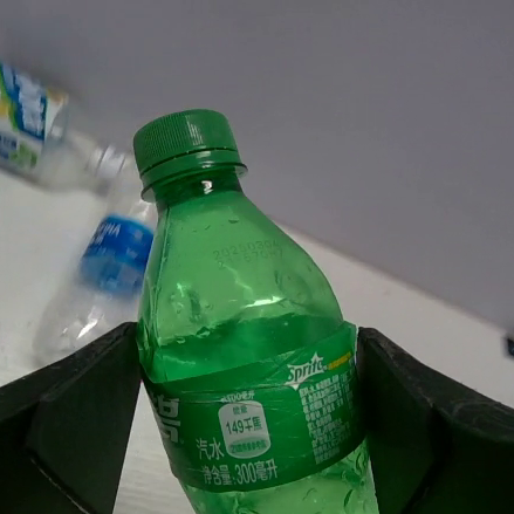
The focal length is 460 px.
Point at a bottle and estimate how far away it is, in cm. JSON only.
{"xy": [247, 344], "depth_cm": 10.6}
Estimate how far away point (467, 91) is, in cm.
34.4
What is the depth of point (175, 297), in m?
0.114
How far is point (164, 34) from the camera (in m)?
0.346
